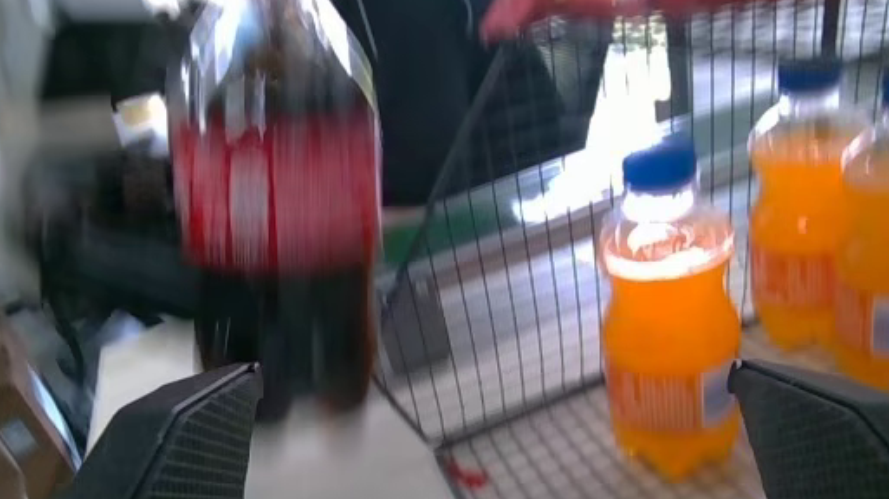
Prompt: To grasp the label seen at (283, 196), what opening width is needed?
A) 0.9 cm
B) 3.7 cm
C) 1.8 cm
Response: B) 3.7 cm

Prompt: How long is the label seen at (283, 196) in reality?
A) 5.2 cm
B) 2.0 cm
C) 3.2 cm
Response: A) 5.2 cm

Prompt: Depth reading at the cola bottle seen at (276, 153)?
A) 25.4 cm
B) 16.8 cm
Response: B) 16.8 cm

